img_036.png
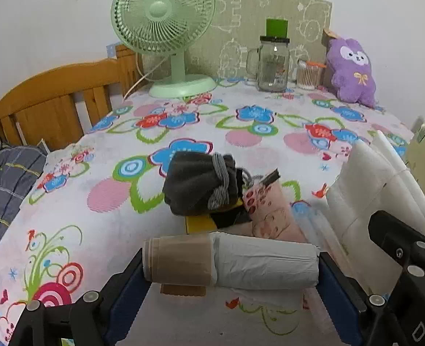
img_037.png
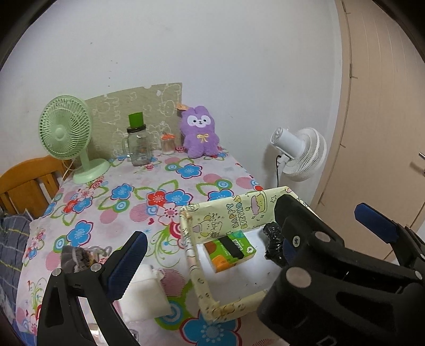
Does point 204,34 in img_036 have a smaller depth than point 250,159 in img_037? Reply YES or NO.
YES

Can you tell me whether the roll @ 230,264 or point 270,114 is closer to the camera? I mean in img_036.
roll @ 230,264

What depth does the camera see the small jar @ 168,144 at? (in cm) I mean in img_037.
59.9

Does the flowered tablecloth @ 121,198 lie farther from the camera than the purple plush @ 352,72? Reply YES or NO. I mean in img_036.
NO

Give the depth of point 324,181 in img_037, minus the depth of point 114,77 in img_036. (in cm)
47.1

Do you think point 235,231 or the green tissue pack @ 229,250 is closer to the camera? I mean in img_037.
green tissue pack @ 229,250

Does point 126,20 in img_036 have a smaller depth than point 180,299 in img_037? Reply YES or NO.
NO

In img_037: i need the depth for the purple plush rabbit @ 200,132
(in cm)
57.4

